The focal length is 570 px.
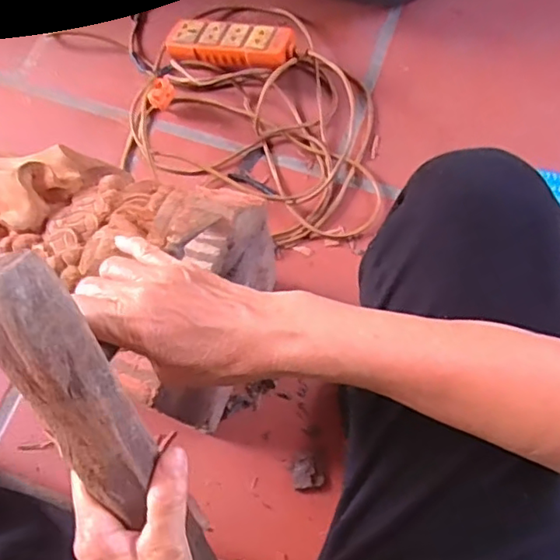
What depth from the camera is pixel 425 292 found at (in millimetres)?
363

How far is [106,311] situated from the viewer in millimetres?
326

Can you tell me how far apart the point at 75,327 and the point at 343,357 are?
0.472 feet

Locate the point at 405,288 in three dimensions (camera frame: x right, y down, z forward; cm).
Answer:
(8.2, 0.5, 37.2)

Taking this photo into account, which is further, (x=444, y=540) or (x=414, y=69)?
(x=414, y=69)

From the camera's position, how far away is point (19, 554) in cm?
51.6

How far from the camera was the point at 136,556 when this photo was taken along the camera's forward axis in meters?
0.333

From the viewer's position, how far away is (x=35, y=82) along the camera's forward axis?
0.881 meters

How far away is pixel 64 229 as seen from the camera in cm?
49.5

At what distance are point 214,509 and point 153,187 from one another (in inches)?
14.76

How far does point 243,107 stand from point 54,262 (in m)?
0.451

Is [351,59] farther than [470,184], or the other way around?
[351,59]

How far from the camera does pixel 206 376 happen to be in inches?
12.99

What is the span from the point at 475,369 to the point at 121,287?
0.680 ft

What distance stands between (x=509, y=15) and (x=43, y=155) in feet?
2.280

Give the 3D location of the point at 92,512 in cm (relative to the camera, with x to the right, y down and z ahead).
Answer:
(-11.2, 13.8, 33.9)

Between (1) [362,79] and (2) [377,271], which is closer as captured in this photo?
(2) [377,271]

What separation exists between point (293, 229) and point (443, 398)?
1.542ft

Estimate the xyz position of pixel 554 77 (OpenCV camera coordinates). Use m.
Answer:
(0.395, -0.291, 0.820)

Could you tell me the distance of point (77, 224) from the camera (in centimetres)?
49.5

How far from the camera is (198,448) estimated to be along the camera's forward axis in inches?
26.31

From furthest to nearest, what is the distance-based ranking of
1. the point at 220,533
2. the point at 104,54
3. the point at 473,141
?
the point at 104,54
the point at 473,141
the point at 220,533

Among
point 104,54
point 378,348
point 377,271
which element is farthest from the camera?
point 104,54
